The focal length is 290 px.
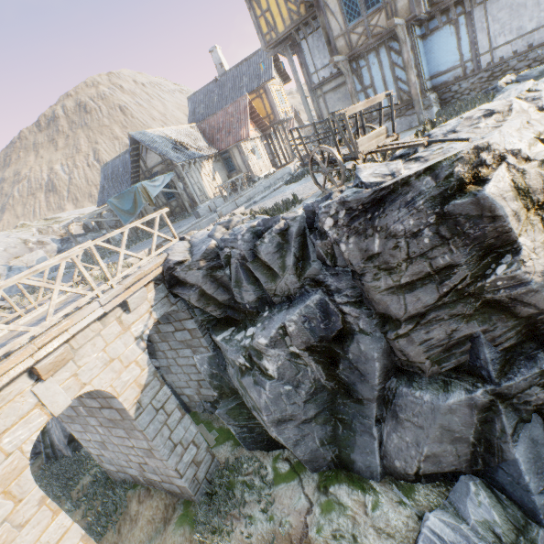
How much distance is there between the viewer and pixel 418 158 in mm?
5554

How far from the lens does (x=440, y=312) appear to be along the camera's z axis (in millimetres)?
5745

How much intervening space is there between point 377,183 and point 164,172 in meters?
18.5

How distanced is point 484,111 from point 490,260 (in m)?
2.88

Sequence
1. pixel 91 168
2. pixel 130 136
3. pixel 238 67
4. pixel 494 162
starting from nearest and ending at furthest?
pixel 494 162, pixel 130 136, pixel 238 67, pixel 91 168

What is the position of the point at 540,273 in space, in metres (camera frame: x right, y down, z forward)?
(4.77, 0.02, 5.20)

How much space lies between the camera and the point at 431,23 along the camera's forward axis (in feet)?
41.4

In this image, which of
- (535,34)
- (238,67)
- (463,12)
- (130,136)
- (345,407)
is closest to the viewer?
(345,407)

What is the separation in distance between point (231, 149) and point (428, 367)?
21.7 meters

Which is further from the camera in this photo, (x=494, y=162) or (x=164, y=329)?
(x=164, y=329)

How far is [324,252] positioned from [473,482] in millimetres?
6116

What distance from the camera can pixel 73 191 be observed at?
73060 millimetres

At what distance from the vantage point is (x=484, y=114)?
5.50 metres

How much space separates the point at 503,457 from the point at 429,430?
1.60 m

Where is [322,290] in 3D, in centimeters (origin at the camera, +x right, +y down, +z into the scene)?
(115, 41, 663)

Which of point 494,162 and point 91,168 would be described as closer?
point 494,162

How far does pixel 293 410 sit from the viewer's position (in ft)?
24.4

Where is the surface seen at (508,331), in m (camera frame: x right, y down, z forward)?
(4.74, 1.17, 5.90)

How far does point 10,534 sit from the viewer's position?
4960 millimetres

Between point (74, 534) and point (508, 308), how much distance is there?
937 cm

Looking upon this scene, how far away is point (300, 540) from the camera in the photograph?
6811 millimetres

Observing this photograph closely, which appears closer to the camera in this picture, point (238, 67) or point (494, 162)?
point (494, 162)

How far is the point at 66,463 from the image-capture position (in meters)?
12.3
